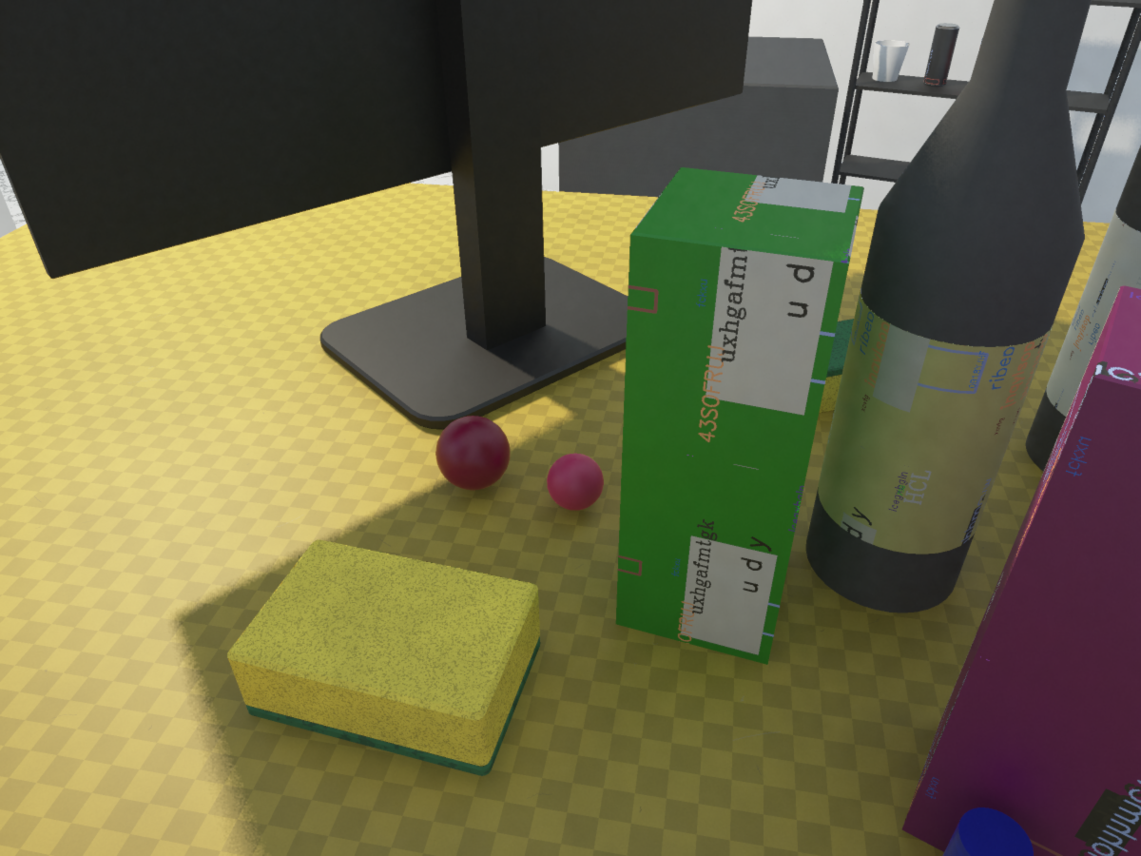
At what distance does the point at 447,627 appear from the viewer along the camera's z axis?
35.1 cm

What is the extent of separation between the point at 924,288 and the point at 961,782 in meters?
0.179

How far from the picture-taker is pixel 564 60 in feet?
1.847

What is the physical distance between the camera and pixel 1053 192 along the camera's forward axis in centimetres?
29.6

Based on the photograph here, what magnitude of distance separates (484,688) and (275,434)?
0.908ft

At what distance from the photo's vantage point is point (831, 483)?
400 mm

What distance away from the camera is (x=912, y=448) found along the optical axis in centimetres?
35.4

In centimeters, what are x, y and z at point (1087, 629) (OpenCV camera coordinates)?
(14.5, 5.6, 23.3)

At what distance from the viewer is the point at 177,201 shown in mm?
438

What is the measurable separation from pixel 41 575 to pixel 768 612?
368 millimetres

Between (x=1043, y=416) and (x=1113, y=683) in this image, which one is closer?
(x=1113, y=683)

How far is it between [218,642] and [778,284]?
0.304 metres

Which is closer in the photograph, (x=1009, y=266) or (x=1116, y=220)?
(x=1009, y=266)

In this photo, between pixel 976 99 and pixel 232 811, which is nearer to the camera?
pixel 976 99

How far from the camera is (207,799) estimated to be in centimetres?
33.2

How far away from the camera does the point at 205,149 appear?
1.432 ft

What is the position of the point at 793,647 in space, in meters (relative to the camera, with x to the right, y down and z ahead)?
(0.105, 0.103, 0.392)
